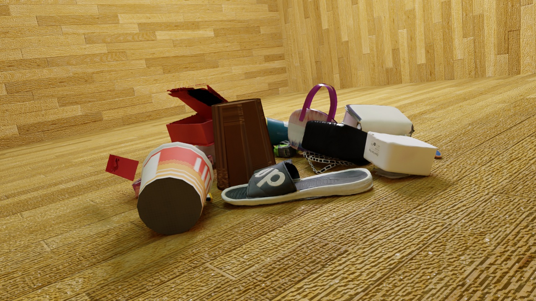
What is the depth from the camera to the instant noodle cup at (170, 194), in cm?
61.8
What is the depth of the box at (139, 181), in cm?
88.5
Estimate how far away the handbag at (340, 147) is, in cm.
83.5
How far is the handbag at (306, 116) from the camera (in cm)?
93.8
